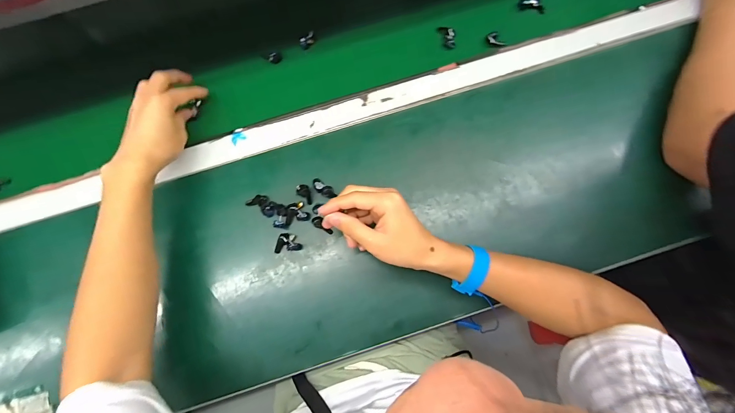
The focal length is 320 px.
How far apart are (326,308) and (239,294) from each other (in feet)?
0.380

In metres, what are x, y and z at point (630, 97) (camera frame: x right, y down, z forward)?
(0.377, -0.156, 0.453)

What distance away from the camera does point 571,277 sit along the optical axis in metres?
0.356

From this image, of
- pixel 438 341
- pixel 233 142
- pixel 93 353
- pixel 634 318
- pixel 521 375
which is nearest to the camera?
pixel 93 353

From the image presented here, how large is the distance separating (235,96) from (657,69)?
79.9 cm

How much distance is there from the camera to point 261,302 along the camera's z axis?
415mm

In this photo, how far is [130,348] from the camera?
0.329 meters

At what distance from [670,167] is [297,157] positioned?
52.6 centimetres

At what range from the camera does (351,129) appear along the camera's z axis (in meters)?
0.460

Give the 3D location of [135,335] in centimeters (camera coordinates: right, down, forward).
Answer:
(-24.7, 13.8, 33.7)

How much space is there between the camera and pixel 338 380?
21.18 inches

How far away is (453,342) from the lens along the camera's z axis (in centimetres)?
59.3

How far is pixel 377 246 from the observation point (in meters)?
0.341

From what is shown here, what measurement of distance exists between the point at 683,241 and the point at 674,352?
0.634 ft

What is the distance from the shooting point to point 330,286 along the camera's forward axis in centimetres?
41.8

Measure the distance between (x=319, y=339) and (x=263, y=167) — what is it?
0.814 ft

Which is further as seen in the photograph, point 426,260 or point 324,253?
point 324,253

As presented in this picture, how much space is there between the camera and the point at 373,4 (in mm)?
718

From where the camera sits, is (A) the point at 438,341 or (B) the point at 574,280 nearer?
(B) the point at 574,280

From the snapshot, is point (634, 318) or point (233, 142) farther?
point (233, 142)

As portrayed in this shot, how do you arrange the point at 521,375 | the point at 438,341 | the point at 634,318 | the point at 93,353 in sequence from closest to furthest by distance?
the point at 93,353 < the point at 634,318 < the point at 438,341 < the point at 521,375

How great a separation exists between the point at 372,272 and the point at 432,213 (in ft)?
0.372

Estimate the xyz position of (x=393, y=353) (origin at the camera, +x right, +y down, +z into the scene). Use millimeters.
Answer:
(46, 259, 556)
